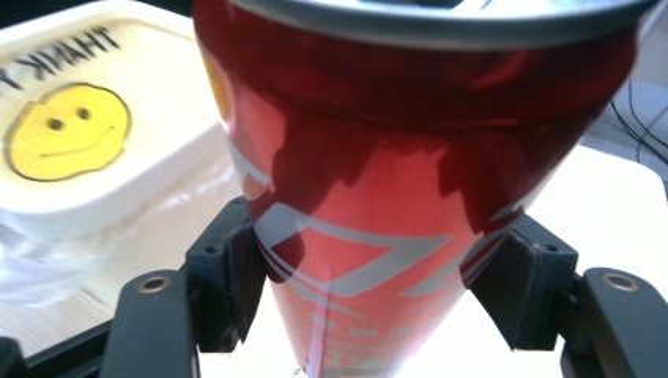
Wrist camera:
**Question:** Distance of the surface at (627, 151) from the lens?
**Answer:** Approx. 1568 mm.

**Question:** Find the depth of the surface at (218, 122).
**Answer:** Approx. 162 mm.

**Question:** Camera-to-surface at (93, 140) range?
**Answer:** Approx. 263 mm.

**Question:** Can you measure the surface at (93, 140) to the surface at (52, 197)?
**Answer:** Approx. 50 mm.

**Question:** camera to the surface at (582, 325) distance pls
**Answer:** Approx. 63 mm.

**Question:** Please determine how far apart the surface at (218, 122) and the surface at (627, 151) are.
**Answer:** Approx. 2003 mm.

